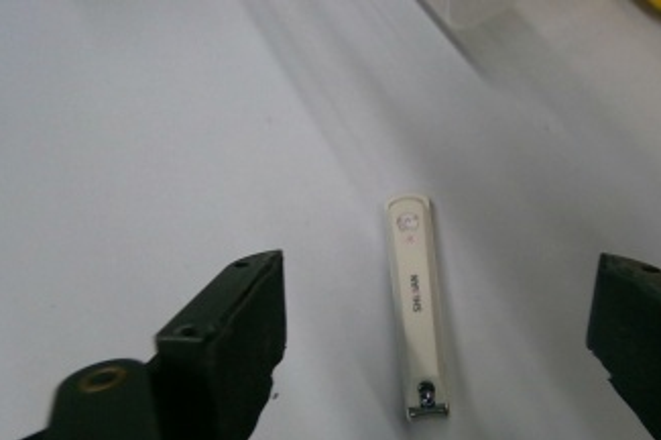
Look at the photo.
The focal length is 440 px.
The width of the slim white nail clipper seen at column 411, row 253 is 0.5 inches.
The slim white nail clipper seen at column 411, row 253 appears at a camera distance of 5.6 inches.
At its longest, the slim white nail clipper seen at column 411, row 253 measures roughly 2.7 inches.
